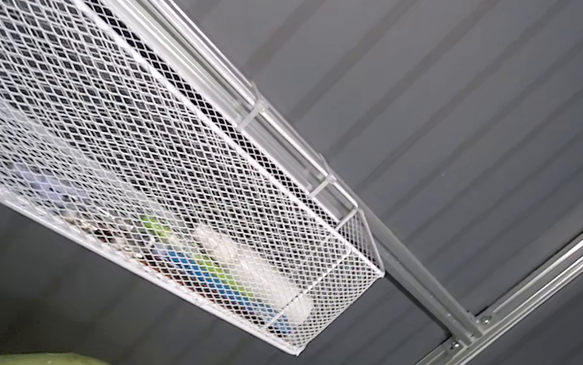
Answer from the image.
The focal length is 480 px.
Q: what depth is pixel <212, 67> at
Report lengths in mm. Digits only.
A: 379
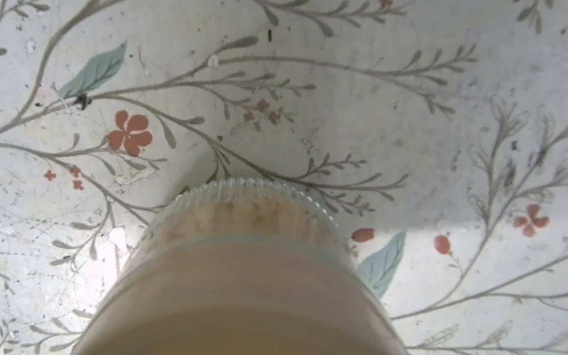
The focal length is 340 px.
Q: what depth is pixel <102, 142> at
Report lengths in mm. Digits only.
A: 116
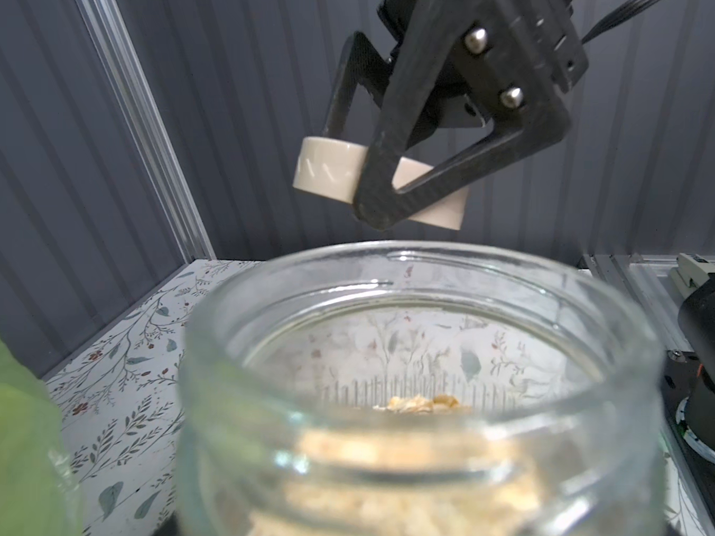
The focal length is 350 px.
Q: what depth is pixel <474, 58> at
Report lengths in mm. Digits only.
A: 101
